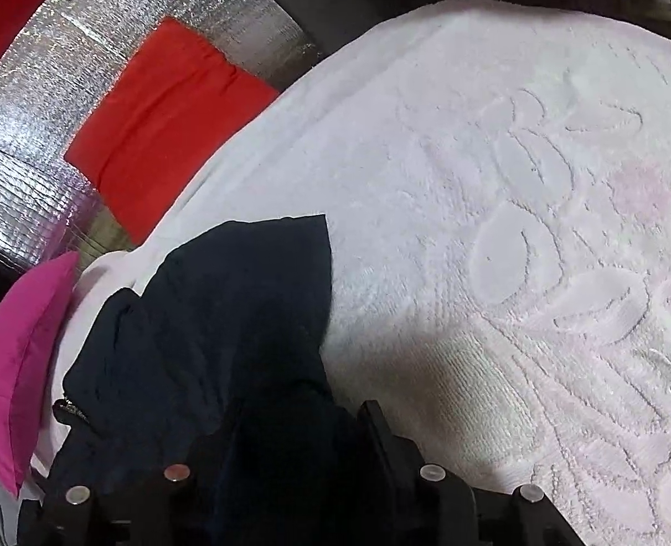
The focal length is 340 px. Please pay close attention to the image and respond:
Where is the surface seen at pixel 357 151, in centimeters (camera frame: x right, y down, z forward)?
(1.7, -8.6, 23.2)

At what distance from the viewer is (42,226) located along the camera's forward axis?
62.3 cm

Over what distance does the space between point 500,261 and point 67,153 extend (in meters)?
0.846

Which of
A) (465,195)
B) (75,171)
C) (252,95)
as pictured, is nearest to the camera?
(465,195)

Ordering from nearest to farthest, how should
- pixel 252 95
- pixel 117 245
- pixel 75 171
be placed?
1. pixel 252 95
2. pixel 75 171
3. pixel 117 245

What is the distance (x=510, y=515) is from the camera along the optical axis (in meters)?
0.059

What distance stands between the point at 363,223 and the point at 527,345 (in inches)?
4.32

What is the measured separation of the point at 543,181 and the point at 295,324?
5.21 inches

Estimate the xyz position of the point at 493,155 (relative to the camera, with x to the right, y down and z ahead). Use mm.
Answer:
(83, -63, 158)

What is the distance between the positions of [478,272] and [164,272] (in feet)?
0.655

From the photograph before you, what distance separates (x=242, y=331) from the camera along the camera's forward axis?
0.150 m

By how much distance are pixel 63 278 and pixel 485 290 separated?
48.4 cm

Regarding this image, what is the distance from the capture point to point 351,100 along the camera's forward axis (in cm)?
29.1

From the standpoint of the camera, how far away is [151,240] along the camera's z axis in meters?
0.451

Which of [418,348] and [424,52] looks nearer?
[418,348]

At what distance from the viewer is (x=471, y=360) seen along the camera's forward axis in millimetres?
112

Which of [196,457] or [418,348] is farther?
[418,348]

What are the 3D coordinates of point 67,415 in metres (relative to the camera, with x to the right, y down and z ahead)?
(-0.260, 0.132, 0.236)

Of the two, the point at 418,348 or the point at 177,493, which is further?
the point at 418,348

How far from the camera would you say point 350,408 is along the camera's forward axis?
12.8 cm

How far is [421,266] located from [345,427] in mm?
76

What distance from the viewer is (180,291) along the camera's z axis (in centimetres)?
20.0

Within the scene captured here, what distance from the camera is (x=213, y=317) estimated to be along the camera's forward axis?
0.175 meters
